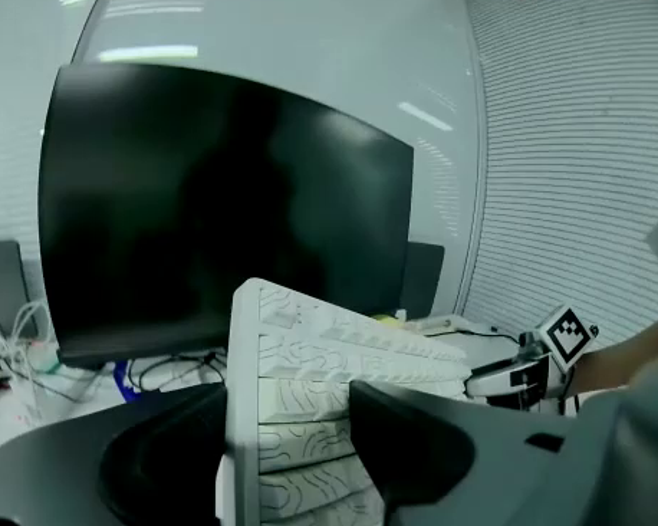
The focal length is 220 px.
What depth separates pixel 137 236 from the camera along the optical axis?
19.0 centimetres

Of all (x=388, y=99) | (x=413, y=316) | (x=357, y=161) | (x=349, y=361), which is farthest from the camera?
(x=413, y=316)

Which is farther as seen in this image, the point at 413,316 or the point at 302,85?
the point at 413,316

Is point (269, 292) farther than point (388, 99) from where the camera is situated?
No

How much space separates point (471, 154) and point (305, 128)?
0.76m

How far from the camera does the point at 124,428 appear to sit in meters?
0.03

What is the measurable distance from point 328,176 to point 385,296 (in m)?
0.28

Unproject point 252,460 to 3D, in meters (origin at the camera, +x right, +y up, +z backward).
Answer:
(-0.026, -0.074, -0.059)

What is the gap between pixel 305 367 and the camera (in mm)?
90

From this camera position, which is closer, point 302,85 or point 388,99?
point 302,85

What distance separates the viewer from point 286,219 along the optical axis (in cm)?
30.5

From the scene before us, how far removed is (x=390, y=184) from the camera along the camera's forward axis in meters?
0.43

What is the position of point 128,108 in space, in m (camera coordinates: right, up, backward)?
(-0.221, 0.187, -0.157)

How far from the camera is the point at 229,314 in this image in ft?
0.89

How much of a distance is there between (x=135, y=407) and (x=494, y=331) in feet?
3.04

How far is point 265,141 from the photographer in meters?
0.27

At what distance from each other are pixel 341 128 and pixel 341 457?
41.0cm

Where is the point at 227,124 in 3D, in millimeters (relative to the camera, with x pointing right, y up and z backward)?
(-123, 181, -233)

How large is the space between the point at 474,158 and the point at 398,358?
0.93m

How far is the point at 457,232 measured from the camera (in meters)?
0.76

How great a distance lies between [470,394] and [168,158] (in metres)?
0.48

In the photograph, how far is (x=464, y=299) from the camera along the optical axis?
84.0 centimetres

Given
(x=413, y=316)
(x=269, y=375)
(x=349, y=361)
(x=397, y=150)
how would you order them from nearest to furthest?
(x=269, y=375) < (x=349, y=361) < (x=397, y=150) < (x=413, y=316)
